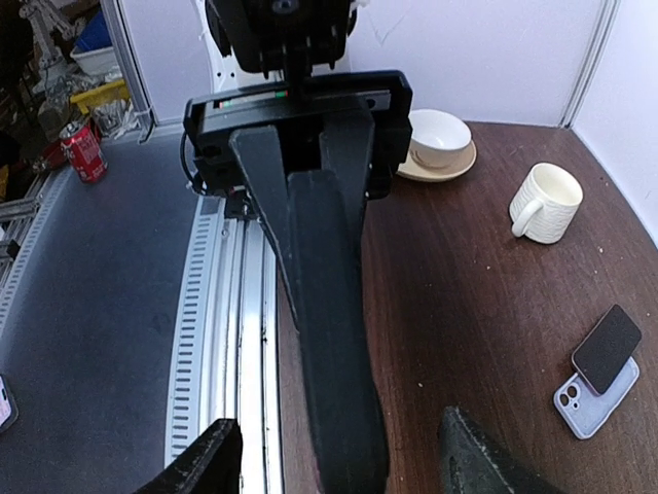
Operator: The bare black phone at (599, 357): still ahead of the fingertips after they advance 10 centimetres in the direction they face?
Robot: Yes
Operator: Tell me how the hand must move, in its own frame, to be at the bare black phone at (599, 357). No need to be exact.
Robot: 34 centimetres right; 18 centimetres down; 19 centimetres forward
